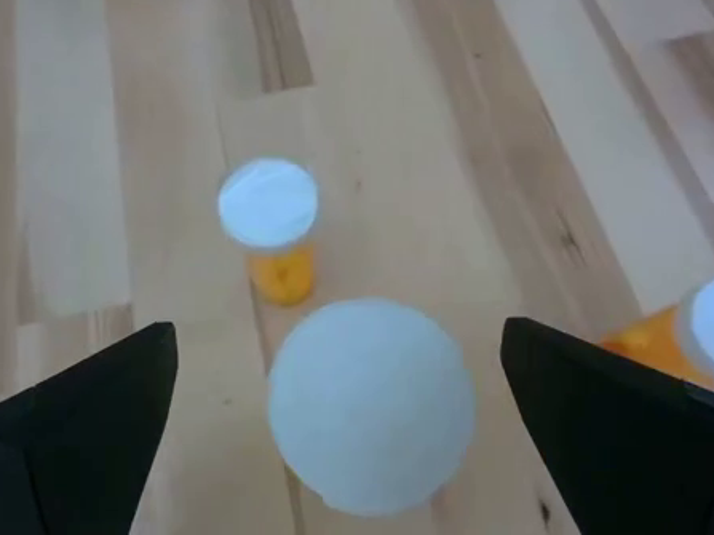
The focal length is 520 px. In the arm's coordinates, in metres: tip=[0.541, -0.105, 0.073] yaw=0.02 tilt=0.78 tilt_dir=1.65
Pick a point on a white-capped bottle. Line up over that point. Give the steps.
White-capped bottle: pixel (369, 403)
Spot straight below the gripper: (336, 350)
Error right in the image ≈ 0.006 m
Error up in the image ≈ -0.011 m
Image right, in the arm's axes = (cos(yaw), sin(yaw)) = (cos(0.02), sin(0.02)) = (1.000, 0.020)
Image up, in the arm's axes = (-sin(yaw), cos(yaw)) = (-0.020, 1.000)
Move = error right · image right + error up · image up = 0.006 · (1.000, 0.020) + (-0.011) · (-0.020, 1.000) = (0.006, -0.011) m
New position = tip + move = (0.541, -0.105) + (0.006, -0.011) = (0.547, -0.116) m
Distance to move = √(0.006² + (-0.011)²) = 0.013 m
Lined up already (within 0.02 m)? 0.013 < 0.02, so yes
